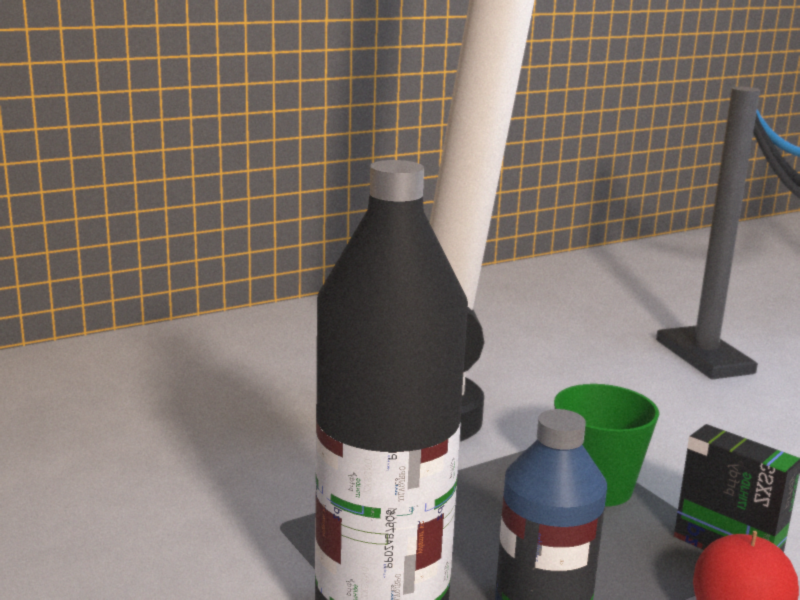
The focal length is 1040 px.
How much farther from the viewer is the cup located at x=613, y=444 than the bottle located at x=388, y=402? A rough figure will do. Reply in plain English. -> Roughly 22 cm.
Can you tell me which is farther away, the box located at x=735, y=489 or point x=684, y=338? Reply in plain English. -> Point x=684, y=338.
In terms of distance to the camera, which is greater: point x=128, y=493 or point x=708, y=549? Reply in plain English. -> My answer is point x=128, y=493.
